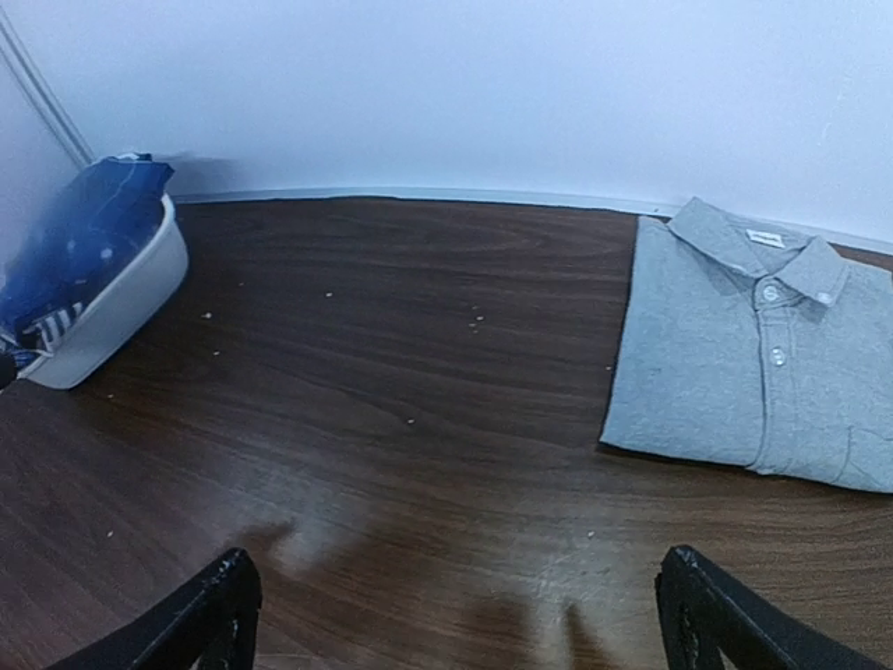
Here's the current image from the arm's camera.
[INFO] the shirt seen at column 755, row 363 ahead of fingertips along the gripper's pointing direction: 18 centimetres
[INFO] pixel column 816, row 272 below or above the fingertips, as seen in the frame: Above
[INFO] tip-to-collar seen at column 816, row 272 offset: 29 centimetres right, 1 centimetre up, 23 centimetres forward
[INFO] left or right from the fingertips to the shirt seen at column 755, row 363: Right
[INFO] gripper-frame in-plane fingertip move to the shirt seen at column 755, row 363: 20 centimetres right, 4 centimetres down
